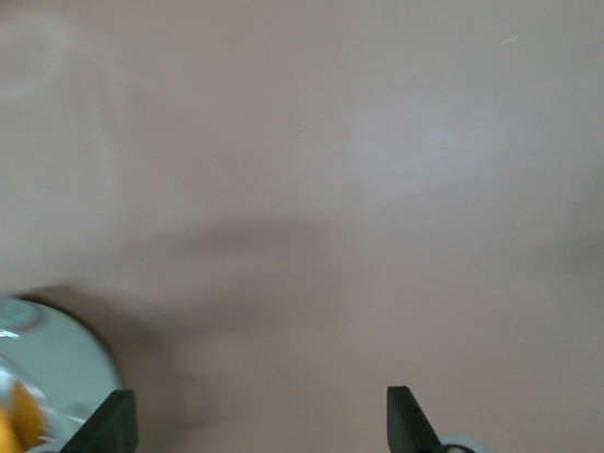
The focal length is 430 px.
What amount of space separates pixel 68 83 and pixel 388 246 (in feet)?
1.36

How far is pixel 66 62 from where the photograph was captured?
19.15 inches

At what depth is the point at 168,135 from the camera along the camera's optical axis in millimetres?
489

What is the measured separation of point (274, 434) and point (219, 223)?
0.27 metres

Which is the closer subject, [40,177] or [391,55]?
[391,55]

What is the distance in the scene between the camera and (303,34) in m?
0.47

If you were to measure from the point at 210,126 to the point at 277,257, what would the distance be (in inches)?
6.63

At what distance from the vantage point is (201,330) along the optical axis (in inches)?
20.07

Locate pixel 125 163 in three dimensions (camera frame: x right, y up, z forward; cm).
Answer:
(-20.6, 7.4, 49.5)

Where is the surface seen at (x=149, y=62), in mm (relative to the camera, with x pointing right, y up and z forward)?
(-174, 187, 482)

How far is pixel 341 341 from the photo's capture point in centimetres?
50.1

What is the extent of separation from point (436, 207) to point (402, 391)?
368 mm

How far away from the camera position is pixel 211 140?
1.598 ft

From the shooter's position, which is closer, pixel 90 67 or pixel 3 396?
pixel 3 396

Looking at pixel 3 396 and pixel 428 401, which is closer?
pixel 3 396

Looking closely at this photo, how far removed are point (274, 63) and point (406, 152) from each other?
6.95 inches

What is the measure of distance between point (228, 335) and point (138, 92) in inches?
11.93

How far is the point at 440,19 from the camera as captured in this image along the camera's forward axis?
0.46m

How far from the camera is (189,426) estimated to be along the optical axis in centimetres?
52.3

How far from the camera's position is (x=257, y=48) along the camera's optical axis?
0.47m

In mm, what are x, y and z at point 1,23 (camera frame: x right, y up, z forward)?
(-346, 234, 486)
